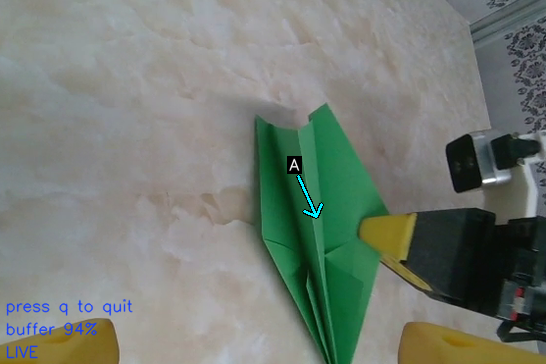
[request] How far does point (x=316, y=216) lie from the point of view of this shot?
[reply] 0.256 metres.
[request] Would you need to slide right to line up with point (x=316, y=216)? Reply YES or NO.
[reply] YES.
